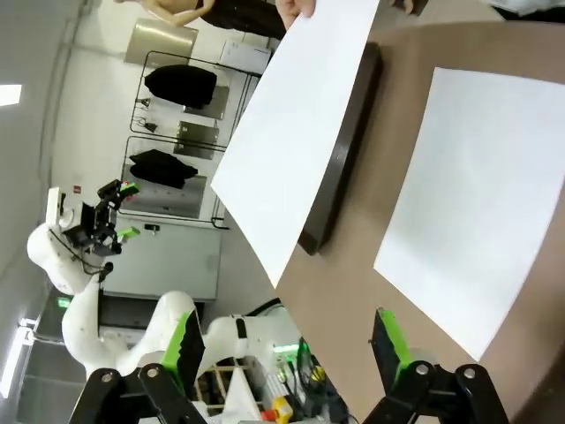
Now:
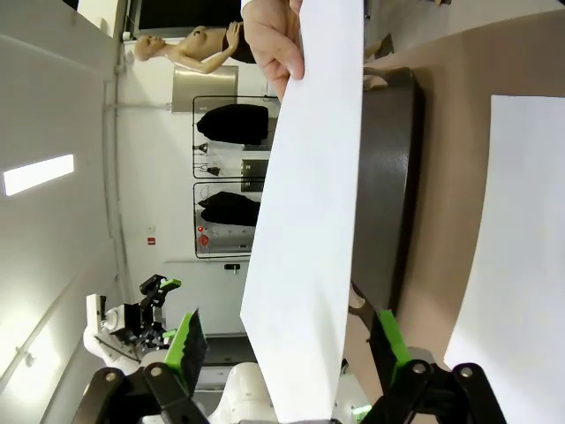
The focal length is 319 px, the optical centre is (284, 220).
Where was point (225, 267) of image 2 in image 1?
[145, 226]
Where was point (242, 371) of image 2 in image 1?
[173, 297]
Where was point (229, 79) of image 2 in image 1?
[186, 40]
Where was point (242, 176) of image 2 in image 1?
[177, 137]
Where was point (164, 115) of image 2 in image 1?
[116, 63]
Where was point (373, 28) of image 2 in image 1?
hidden
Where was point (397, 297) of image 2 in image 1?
[335, 220]
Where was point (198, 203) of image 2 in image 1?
[129, 157]
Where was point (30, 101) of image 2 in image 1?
out of view
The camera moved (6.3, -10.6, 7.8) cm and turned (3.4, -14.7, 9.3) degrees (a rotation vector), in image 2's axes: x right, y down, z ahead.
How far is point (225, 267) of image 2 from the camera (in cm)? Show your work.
Match in image 1: (145, 226)
Lens distortion: too large to triangulate
Estimated depth ≈ 444.6 cm
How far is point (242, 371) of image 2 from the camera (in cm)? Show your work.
Match in image 1: (173, 297)
Lens distortion: too large to triangulate
Estimated depth ≈ 76.4 cm
